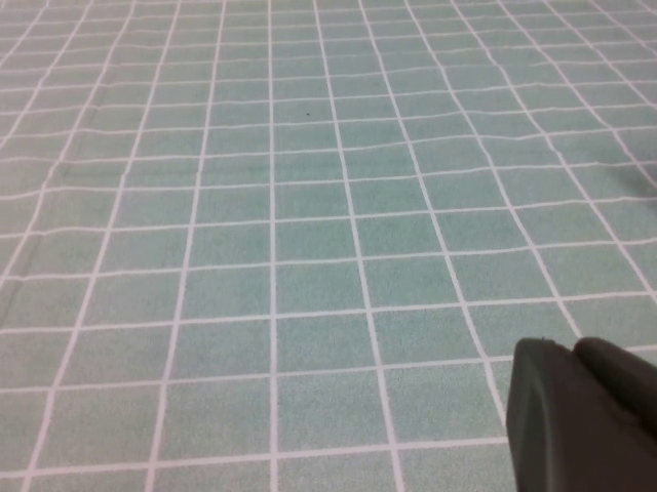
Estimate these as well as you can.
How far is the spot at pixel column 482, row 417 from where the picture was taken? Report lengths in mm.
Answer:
Roughly 276 mm from the viewpoint.
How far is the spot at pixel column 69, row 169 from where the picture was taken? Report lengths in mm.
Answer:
Roughly 435 mm from the viewpoint.
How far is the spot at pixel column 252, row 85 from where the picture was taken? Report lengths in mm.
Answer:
Roughly 534 mm from the viewpoint.
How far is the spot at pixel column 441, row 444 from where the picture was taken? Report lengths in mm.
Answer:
Roughly 267 mm from the viewpoint.
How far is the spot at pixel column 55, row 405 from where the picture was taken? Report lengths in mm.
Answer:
Roughly 285 mm from the viewpoint.
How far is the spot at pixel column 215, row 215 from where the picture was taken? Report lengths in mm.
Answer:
Roughly 390 mm from the viewpoint.
